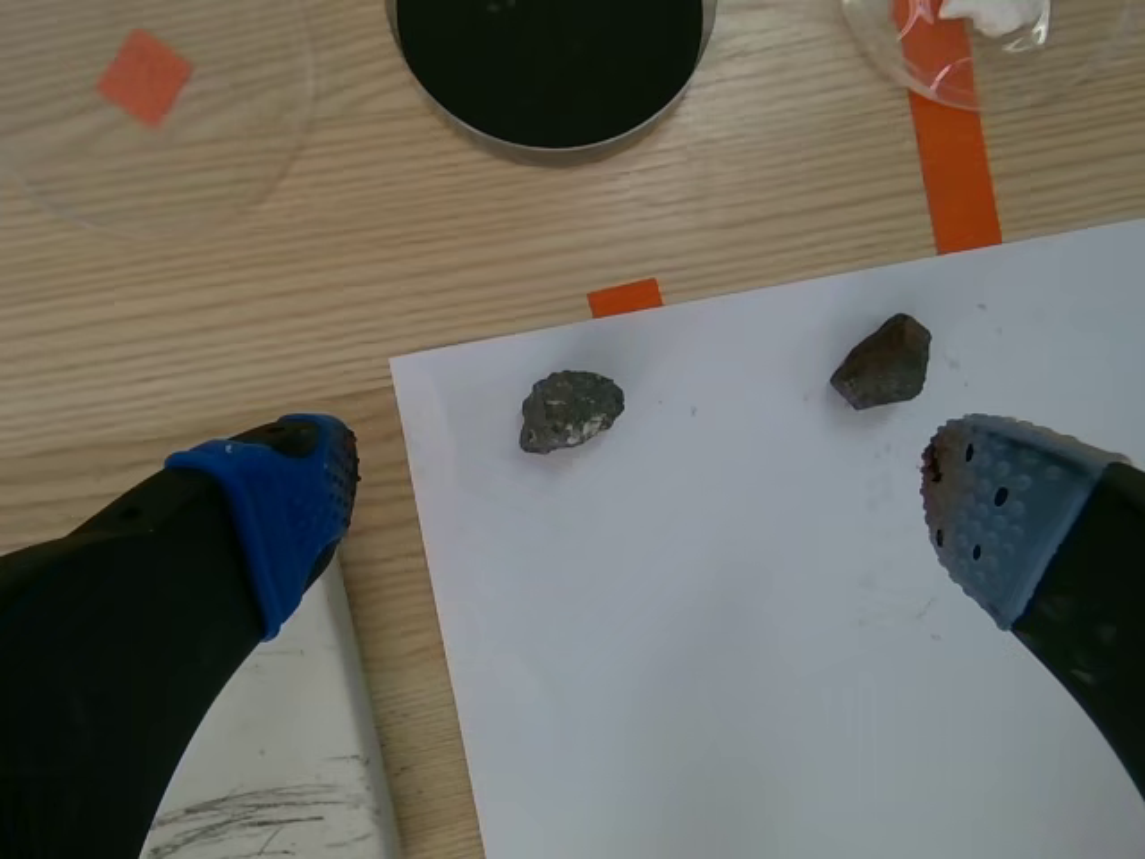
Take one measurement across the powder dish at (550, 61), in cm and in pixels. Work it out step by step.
Physical size ≈ 7.4 cm
Opposite edges: (419, 82), (689, 82)
Apparent size = 689 − 419 = 270 px
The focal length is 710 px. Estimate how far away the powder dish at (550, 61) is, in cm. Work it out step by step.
Depth = focal length × physical size / apparent size = 710 × 7.4 / 270 = 19.5 cm
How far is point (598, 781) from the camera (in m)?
0.197
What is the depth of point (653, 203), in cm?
19.8
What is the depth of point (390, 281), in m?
0.194
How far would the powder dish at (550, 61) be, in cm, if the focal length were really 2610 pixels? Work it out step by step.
Depth = focal length × physical size / apparent size = 2610 × 7.4 / 270 = 71.5 cm
